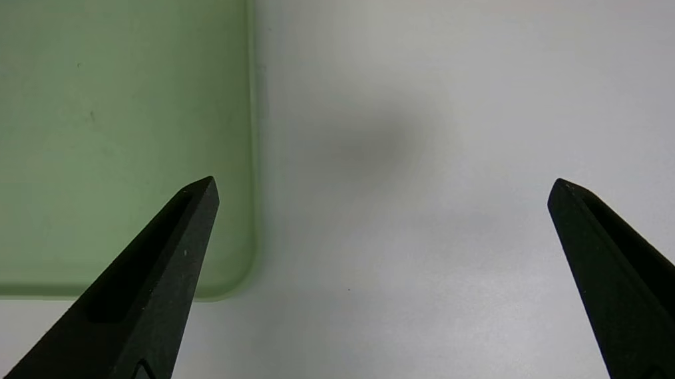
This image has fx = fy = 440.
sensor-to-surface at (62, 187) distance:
11 inches
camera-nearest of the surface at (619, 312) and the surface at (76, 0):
the surface at (619, 312)
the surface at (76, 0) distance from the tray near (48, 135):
3 inches
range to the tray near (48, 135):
11 inches
